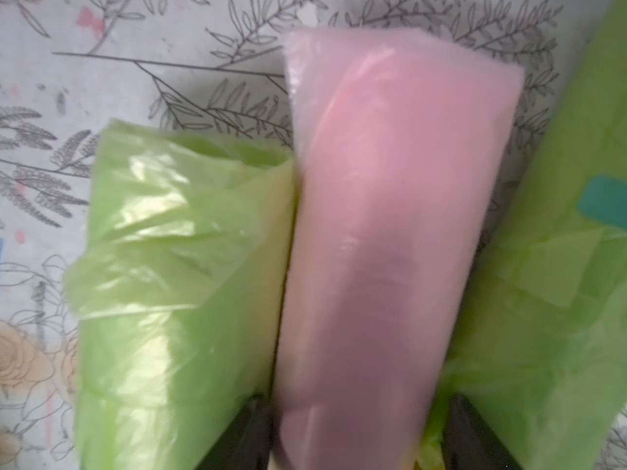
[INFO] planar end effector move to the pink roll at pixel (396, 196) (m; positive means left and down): (-0.01, -0.06)
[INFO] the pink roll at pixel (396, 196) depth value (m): 0.07
